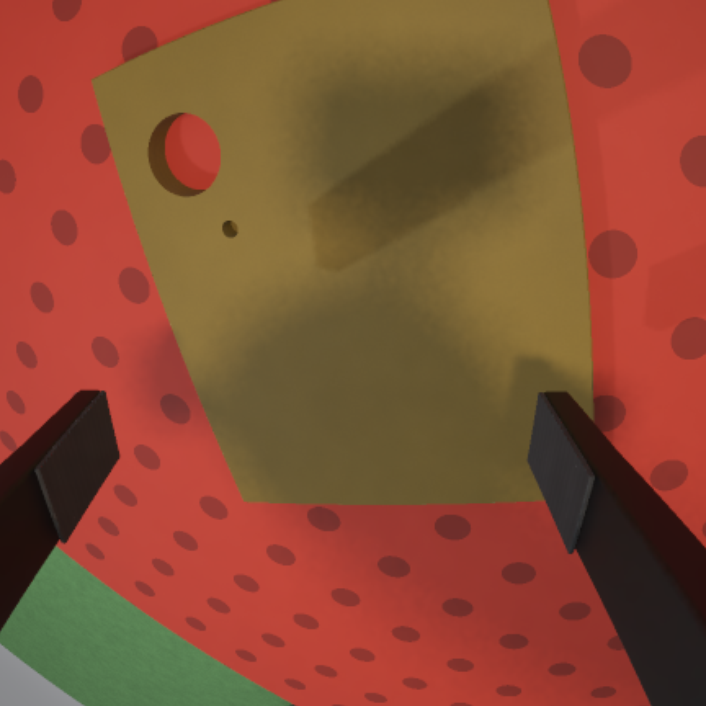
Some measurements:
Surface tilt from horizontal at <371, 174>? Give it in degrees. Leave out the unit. 0
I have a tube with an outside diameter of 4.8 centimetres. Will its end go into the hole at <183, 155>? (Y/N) N
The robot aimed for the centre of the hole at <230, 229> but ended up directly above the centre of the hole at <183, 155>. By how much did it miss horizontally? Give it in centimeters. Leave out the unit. 2.6
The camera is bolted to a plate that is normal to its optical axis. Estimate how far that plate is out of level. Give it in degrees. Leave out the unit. 32
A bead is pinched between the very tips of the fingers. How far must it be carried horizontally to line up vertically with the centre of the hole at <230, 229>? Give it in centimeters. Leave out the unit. 5.2
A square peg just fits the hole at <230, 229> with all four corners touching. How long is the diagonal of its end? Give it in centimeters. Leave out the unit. 0.5
